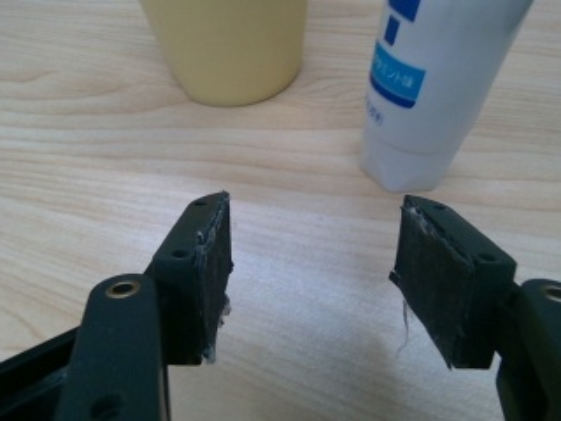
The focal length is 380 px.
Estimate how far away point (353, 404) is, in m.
0.112
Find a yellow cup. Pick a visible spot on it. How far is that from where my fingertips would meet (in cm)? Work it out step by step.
Where the fingertips would meet: at (313, 232), depth ≈ 11.2 cm
Yellow cup: at (230, 39), depth ≈ 15.7 cm
Ahead = object depth − fingertip depth = 15.7 − 11.2 = 4.5 cm
Right of the fingertips ≈ -3.1 cm
Down from the fingertips ≈ -7.7 cm
Distance = √(ahead² + right² + down²) = √(4.5² + (-3.1)² + (-7.7)²) = 9.4 cm
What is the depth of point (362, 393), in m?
0.114
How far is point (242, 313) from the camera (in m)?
0.130
